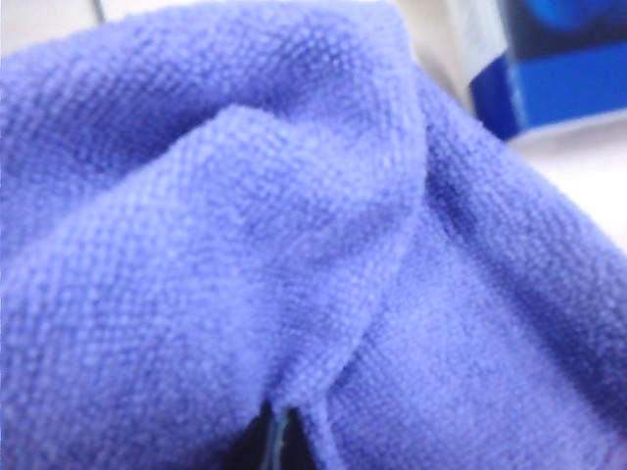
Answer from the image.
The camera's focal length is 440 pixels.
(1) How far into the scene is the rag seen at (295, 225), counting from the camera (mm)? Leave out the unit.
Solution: 87
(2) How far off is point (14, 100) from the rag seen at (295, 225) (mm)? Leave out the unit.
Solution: 52
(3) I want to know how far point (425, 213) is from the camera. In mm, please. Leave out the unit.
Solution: 111
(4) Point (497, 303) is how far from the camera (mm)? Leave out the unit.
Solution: 109
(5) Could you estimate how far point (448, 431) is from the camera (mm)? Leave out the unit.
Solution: 101
